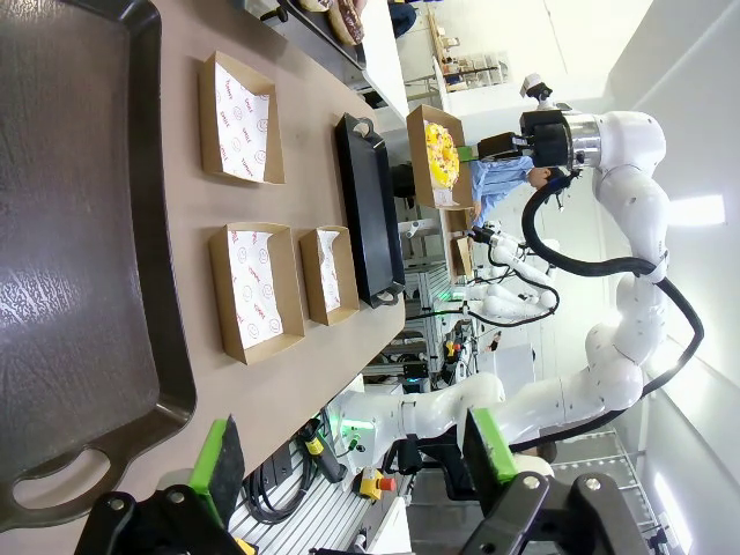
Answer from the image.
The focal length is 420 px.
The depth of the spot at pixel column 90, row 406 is 254 mm.
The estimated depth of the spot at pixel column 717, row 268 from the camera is 1987 mm.
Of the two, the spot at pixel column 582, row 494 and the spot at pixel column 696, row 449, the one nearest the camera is the spot at pixel column 582, row 494.
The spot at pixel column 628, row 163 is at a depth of 529 mm.
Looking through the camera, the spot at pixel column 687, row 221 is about 2339 mm away.
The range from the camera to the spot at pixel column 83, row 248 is 265 mm.
